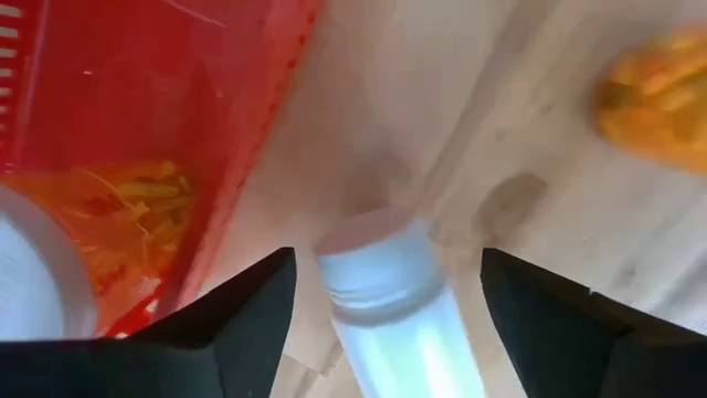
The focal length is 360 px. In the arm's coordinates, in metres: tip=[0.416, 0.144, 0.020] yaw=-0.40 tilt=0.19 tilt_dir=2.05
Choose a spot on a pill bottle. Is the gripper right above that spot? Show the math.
Pill bottle: pixel (393, 304)
Spot straight below the gripper: (394, 260)
Offset right in the image ≈ 0.001 m
Offset up in the image ≈ -0.008 m
Image right, in the arm's axes = (cos(yaw), sin(yaw)) = (cos(-0.40), sin(-0.40)) = (0.921, -0.389)
Image up, in the arm's axes = (-sin(yaw), cos(yaw)) = (0.389, 0.921)
Move = offset right · image right + offset up · image up = 0.001 · (0.921, -0.389) + (-0.008) · (0.389, 0.921) = (-0.002, -0.008) m
Goal = tip + move = (0.416, 0.144) + (-0.002, -0.008) = (0.414, 0.136) m
Distance to move = √((-0.002)² + (-0.008)²) = 0.008 m
Lined up (within 0.02 m)? 0.008 < 0.02, so yes
